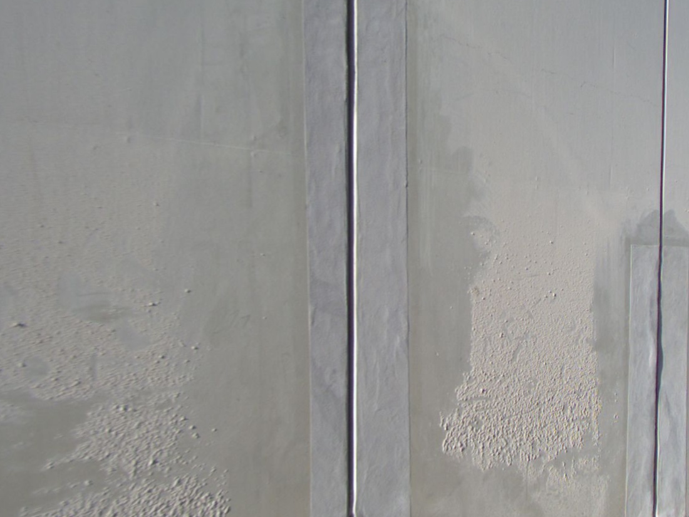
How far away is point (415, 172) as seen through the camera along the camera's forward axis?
7.20 ft

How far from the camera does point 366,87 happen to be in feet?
6.80

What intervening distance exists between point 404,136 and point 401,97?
0.13 metres

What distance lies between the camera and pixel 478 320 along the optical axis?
240 centimetres

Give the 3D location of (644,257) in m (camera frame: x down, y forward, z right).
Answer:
(-0.01, 3.07, 1.56)

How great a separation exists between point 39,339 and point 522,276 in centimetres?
177

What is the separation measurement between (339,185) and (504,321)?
37.4 inches

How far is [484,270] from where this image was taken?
7.98 ft

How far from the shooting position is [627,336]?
118 inches

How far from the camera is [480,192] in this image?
243 cm

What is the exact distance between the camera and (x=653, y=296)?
10.2 ft

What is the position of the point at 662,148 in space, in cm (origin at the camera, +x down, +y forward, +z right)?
(-56, 314, 169)

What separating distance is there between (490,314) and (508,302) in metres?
0.12

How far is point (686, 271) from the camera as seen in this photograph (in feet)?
10.9

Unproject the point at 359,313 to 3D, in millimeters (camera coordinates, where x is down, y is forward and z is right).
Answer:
(176, 2089, 59)

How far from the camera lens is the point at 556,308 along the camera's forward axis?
8.78 ft
